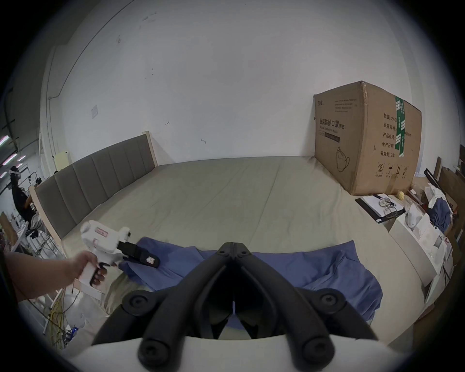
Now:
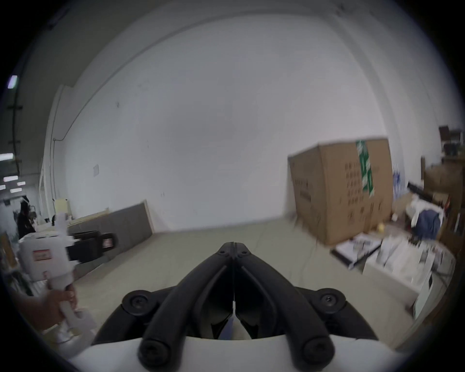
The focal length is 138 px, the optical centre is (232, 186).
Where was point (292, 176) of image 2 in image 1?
[316, 115]
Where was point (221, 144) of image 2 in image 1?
[240, 69]
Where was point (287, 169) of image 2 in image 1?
[311, 107]
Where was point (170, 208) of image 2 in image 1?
[176, 138]
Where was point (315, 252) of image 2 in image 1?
[341, 198]
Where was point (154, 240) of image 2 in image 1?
[156, 173]
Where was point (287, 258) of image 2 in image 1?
[311, 198]
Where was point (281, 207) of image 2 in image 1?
[299, 146]
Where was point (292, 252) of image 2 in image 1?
[316, 193]
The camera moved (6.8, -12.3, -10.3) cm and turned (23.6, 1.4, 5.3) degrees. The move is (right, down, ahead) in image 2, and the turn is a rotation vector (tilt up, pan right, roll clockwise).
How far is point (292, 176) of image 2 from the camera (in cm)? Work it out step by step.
Same point in image 1: (316, 115)
Lens distortion: too large to triangulate
Depth by eye: about 110.6 cm
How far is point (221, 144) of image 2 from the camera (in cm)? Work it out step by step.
Same point in image 1: (240, 69)
Lens distortion: too large to triangulate
Depth by eye: about 118.5 cm
